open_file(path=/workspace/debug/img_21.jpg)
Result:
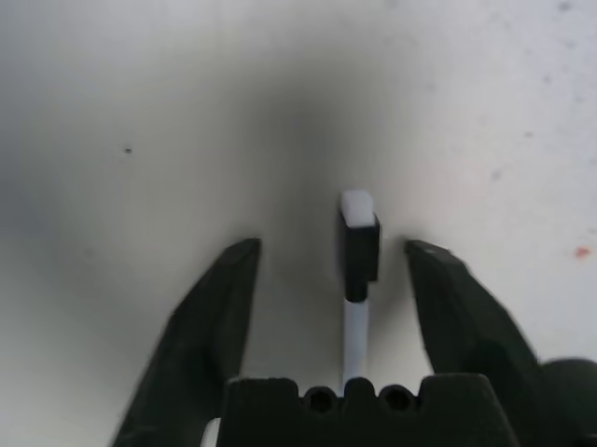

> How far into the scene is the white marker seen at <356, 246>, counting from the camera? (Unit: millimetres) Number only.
116
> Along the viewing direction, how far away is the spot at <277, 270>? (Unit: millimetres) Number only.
130
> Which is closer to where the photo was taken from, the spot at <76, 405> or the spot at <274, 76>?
spot at <274, 76>
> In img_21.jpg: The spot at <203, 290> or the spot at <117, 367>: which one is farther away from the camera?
spot at <117, 367>
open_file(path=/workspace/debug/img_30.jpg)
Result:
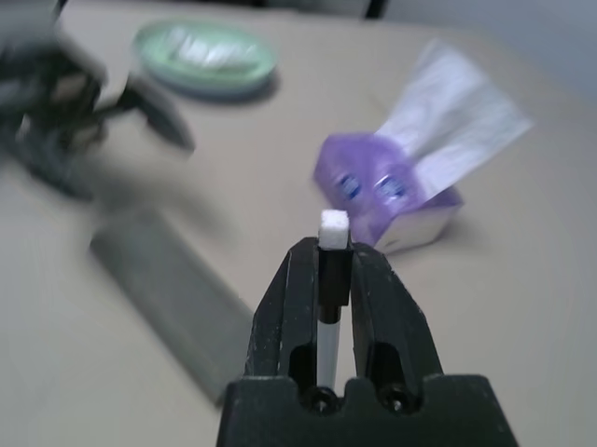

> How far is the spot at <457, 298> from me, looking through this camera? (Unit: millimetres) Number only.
344
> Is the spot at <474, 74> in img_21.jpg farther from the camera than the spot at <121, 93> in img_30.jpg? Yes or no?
no
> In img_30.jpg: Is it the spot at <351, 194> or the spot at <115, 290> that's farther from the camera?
spot at <351, 194>
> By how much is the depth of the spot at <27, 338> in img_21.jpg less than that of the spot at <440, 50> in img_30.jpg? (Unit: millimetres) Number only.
176
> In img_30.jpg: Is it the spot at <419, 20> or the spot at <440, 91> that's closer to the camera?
spot at <440, 91>
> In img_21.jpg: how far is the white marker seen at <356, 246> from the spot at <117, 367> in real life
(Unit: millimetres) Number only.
111
